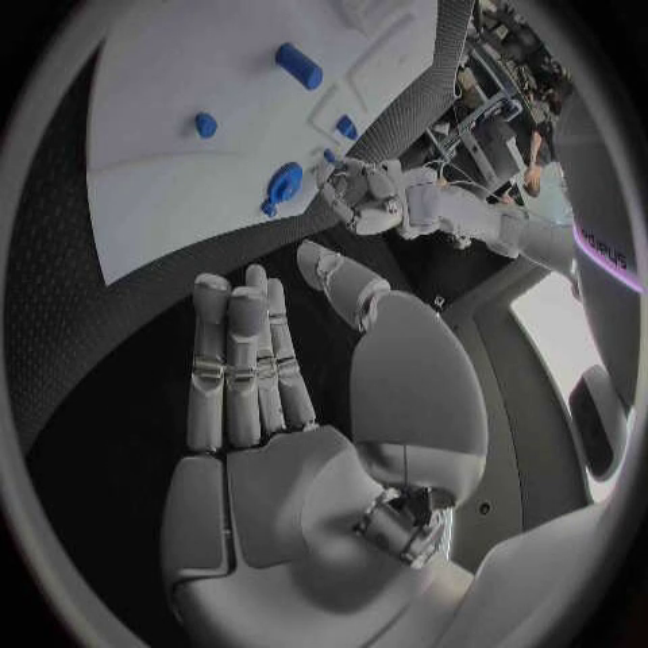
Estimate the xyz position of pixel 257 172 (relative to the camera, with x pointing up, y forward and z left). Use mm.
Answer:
(149, 187, 76)

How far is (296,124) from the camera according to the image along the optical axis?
163mm

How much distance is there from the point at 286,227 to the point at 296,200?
0.10 metres

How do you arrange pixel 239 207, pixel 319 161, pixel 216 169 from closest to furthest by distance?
pixel 216 169 < pixel 239 207 < pixel 319 161

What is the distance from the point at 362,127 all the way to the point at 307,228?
322mm

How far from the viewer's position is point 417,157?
3.404 feet

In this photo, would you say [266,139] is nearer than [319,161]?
Yes

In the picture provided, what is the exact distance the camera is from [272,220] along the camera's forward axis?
33.1cm

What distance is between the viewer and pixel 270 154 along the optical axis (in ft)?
0.58

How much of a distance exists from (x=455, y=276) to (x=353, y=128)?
4.981 feet

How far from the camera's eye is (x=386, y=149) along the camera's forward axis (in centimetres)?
41.4

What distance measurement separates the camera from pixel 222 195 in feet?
0.56

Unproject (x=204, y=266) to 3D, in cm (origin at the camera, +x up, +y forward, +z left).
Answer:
(7.5, 26.2, 19.1)

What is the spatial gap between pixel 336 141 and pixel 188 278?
30.5cm

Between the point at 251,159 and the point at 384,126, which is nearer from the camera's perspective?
the point at 251,159

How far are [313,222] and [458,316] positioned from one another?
1.39m

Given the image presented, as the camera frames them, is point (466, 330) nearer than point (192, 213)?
No

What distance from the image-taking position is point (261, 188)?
21.9cm

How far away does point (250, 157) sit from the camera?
0.522 ft

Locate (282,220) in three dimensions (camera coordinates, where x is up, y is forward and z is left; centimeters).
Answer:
(18.0, 37.0, 8.0)

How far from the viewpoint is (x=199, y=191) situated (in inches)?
5.54

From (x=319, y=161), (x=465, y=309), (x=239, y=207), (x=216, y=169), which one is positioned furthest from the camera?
(x=465, y=309)

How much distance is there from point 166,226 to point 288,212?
250 mm
